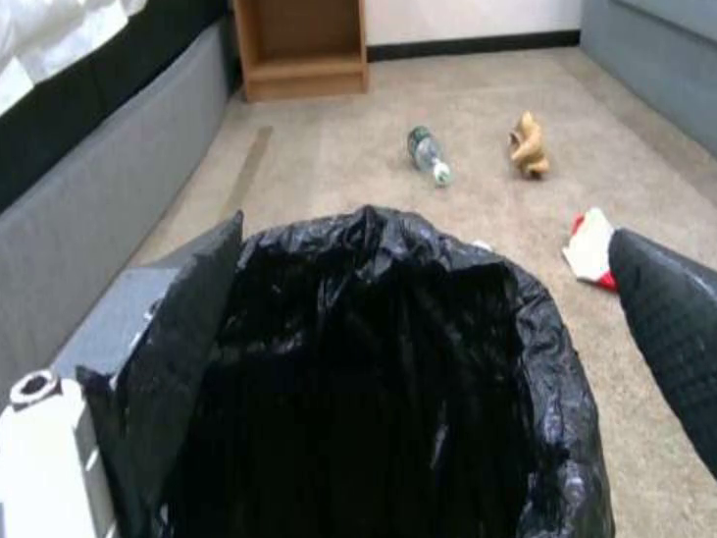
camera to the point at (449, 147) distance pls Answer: ~1198 mm
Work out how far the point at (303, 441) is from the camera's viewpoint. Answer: ~369 mm
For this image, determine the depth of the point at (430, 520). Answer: ~368 mm
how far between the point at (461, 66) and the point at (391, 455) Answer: ~1541 mm
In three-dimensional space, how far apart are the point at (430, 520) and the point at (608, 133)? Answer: ~1089 mm
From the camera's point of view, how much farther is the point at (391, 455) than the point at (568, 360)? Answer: ~131 mm
